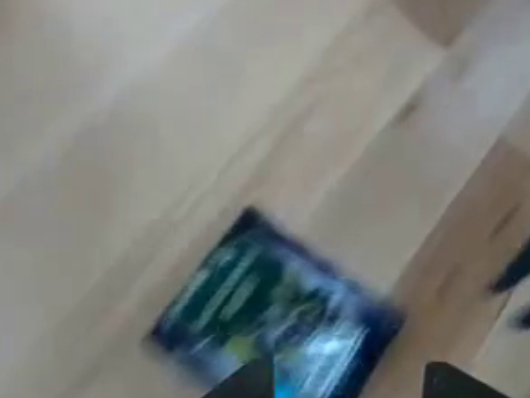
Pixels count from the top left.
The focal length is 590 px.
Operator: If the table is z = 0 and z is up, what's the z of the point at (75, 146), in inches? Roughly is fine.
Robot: 0 inches.
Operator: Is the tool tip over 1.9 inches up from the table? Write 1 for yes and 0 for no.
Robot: 1.
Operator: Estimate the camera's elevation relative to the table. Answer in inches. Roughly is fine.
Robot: 8 inches.
